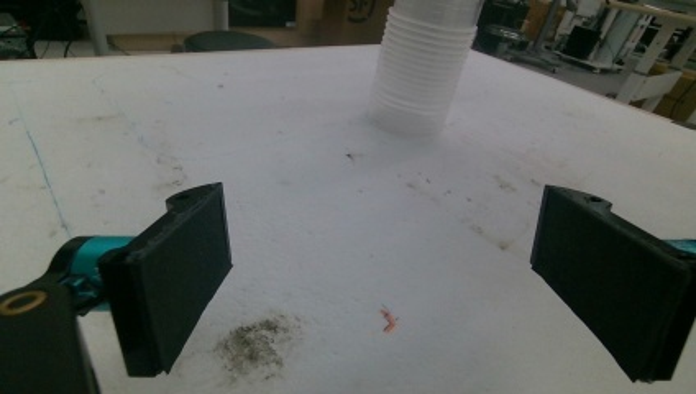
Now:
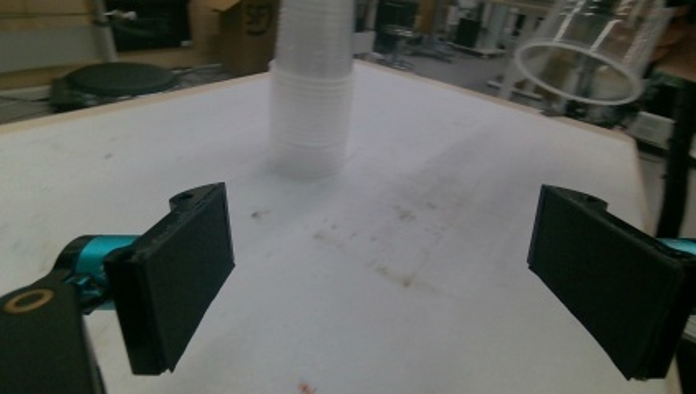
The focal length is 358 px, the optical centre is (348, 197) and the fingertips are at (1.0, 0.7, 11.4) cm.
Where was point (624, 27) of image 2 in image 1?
out of view
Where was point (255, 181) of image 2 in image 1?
[351, 128]
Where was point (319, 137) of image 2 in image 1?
[425, 90]
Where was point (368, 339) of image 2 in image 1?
[457, 286]
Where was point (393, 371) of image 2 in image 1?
[481, 322]
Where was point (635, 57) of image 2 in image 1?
out of view
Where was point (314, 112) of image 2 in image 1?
[425, 62]
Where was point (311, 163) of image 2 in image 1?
[411, 118]
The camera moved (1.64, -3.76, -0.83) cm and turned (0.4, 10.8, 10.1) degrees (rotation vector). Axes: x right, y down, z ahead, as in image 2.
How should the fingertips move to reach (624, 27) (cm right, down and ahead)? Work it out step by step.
Match in image 1: out of view, so can't triangulate
Estimated depth ~ 20.4 cm
Right of the camera ~ 15.9 cm
Down from the camera ~ -9.8 cm
From the fingertips = (right, down, depth) - fingertips = (15.9, -9.8, 20.4) - (1.0, 0.7, 11.4) = (14.9, -10.5, 9.0) cm
Would closing now pinch that exact spot? no
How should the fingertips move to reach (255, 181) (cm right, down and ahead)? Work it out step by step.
Match in image 1: (351, 128)
Lens distortion: small
Corrected for the turn = (351, 128) rotated by (-0.4, -10.8, -10.1) degrees = (271, 136)
Shift in y = 136 - 181 = -45 px
Pixels from centre = 136 - 197 = -61 px
Depth = (focal length * move down - pixels from centre * move ahead) / shift = (358 * (-3.76) - (-61) * (-0.83)) / (-45) = (-1346.08 - 50.63) / (-45) = -1396.71 / (-45) = 31.0 cm
Right of the camera = (x - centre x) * depth / focal length = (255 - 348) * 31.0 / 358 = -8.1 cm
Down from the camera = (y - centre y) * depth / focal length = (181 - 197) * 31.0 / 358 = -1.4 cm
From the fingertips = (right, down, depth) - fingertips = (-8.1, -1.4, 31.0) - (1.0, 0.7, 11.4) = (-9.1, -2.1, 19.6) cm
Would closing now pinch that exact spot? no
